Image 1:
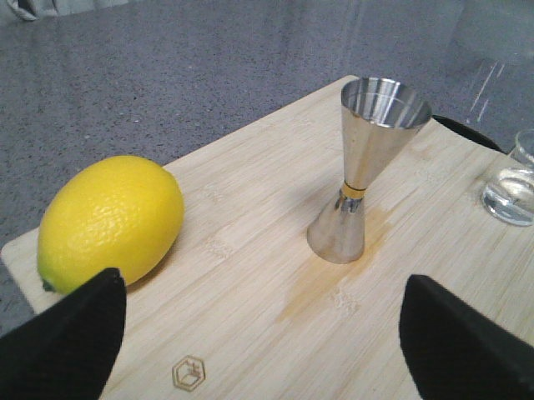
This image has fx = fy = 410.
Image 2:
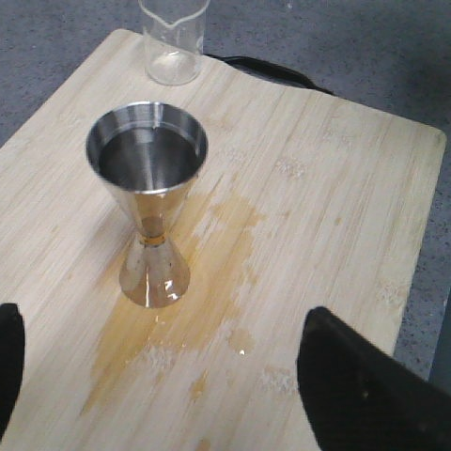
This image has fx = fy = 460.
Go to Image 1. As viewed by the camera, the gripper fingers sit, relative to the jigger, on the left.
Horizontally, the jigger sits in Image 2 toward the left.
